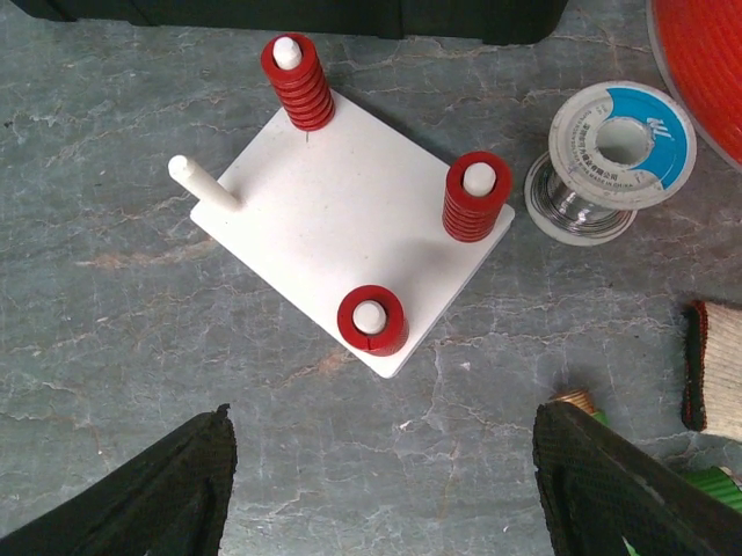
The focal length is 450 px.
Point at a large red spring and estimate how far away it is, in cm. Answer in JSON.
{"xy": [303, 89], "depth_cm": 23.9}
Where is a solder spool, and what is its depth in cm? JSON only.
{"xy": [619, 156], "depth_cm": 20.9}
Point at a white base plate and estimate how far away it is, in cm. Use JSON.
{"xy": [341, 213], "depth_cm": 26.7}
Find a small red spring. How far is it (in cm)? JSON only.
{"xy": [383, 344], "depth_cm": 19.8}
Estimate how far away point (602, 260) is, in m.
0.257
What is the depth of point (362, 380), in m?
0.258
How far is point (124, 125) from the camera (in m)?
0.317
